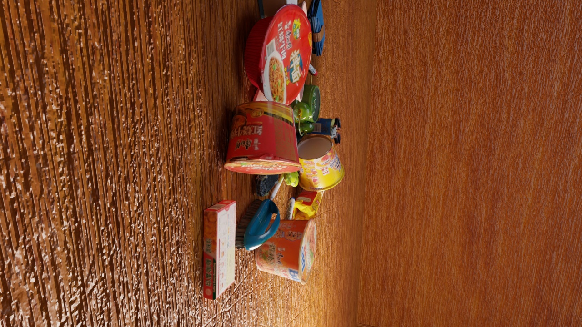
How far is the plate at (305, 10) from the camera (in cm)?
99.1
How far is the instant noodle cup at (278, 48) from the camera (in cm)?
81.0
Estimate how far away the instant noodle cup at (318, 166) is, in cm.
118.2
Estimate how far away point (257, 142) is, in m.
0.69
